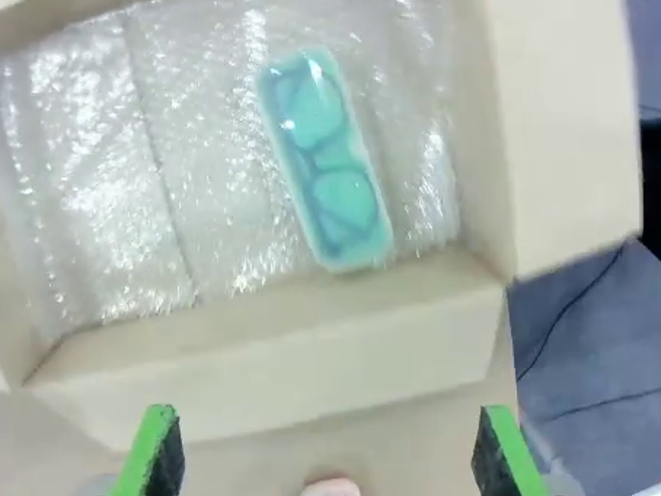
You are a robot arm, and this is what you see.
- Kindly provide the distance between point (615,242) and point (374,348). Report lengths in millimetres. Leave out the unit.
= 181
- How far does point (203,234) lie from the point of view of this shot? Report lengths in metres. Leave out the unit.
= 0.398
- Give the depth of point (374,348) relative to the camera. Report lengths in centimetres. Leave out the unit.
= 34.5
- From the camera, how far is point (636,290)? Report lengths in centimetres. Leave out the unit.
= 135.6
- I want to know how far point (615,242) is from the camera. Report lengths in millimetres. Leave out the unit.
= 323
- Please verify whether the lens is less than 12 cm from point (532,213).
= no
